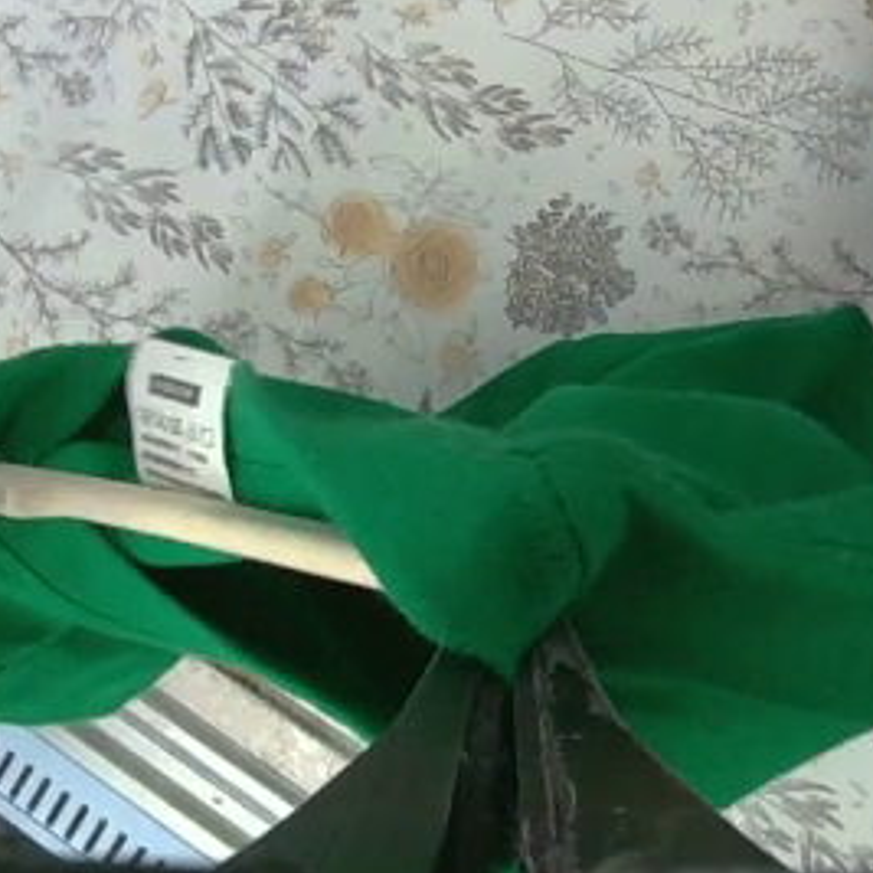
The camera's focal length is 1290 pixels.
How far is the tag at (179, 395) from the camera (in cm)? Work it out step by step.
Real size ~ 2.5 cm
Edge pixels: (178, 484), (181, 343)
Apparent size = sqrt((181 - 178)**2 + (484 - 343)**2) = 141 px
Depth = focal length * real size / apparent size = 1290 * 2.5 / 141 = 22.9 cm
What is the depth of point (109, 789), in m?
0.57
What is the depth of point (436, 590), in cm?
12.4
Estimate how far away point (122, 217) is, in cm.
59.8
